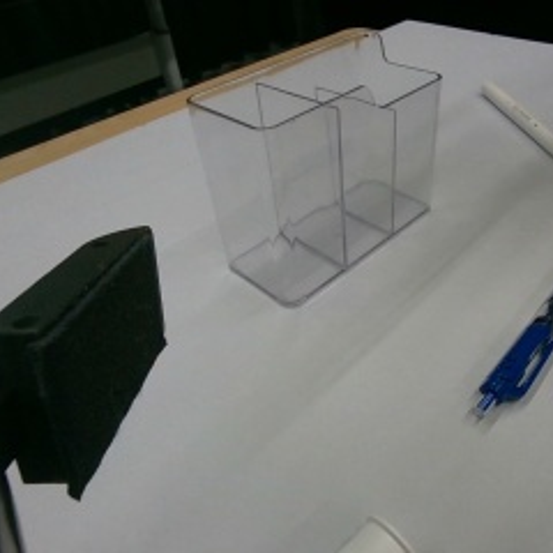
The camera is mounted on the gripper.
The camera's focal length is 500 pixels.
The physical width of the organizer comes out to 13.0 centimeters.
